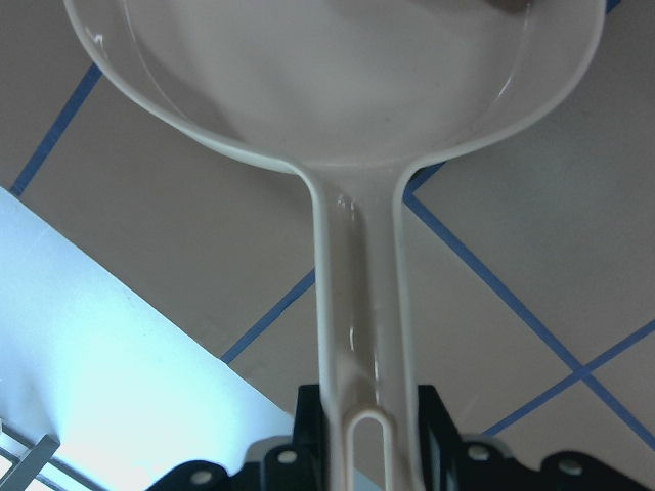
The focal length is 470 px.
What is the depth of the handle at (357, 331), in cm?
14.6
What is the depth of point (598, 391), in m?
0.435
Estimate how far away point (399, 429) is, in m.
0.136
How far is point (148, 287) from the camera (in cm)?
42.6
